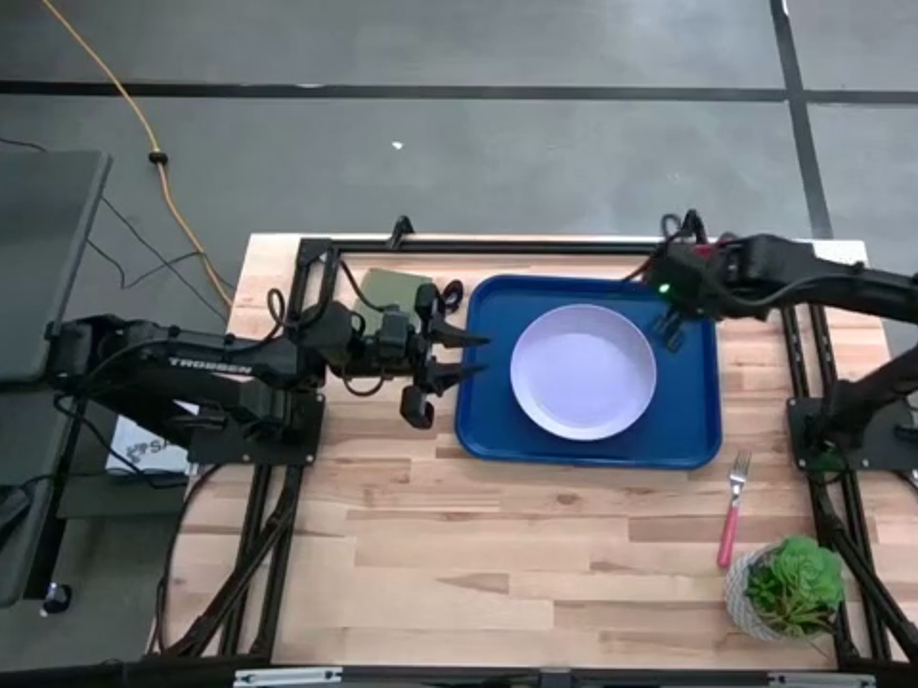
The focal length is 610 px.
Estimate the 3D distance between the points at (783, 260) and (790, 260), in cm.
0.9
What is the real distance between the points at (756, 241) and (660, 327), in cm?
19.2
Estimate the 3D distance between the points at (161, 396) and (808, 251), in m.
0.819
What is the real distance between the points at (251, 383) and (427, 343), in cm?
30.1
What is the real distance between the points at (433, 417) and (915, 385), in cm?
61.7
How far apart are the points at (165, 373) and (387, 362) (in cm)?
29.2
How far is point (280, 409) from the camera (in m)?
0.912
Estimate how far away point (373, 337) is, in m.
0.790
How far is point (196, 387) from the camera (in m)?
0.823
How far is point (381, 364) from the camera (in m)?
0.788
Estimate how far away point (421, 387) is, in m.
0.749
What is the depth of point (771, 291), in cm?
66.3
